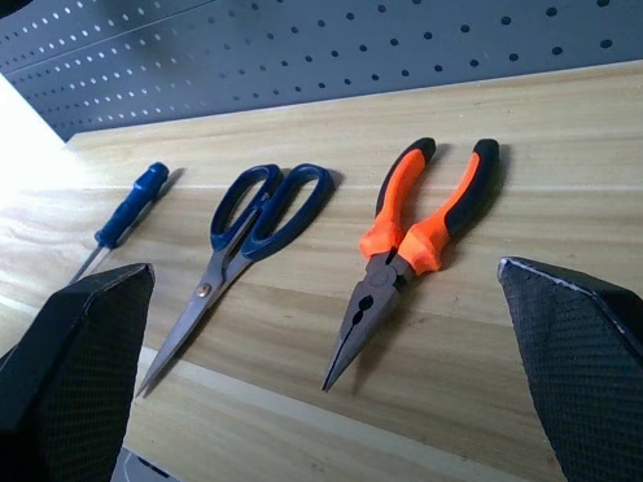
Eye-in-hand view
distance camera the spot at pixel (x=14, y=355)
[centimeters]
6.3 centimeters
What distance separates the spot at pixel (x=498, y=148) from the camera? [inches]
10.9 inches
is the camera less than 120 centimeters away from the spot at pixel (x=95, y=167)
yep
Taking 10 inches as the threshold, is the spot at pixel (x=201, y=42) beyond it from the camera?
yep
